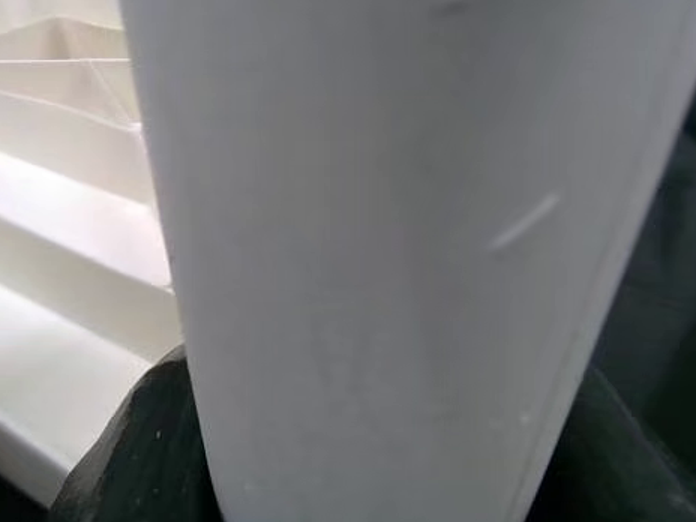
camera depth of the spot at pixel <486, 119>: 5.2 centimetres.
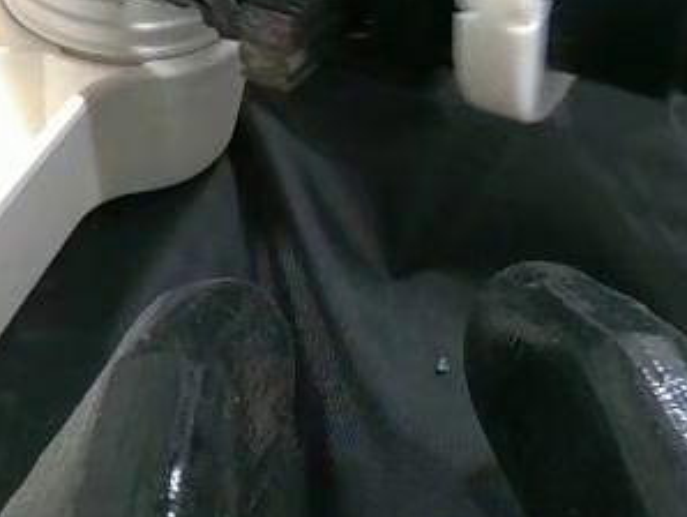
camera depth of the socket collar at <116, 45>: 18.6 centimetres.
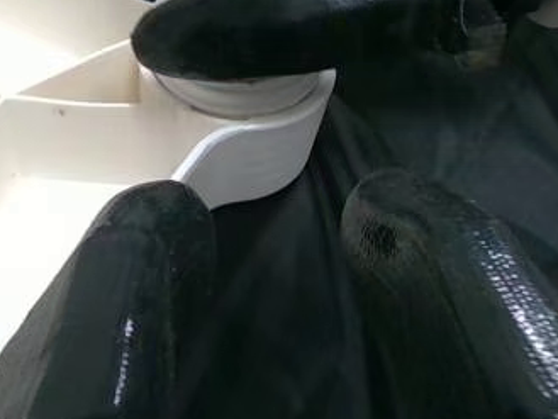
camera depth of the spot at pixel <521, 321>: 6.5 centimetres.
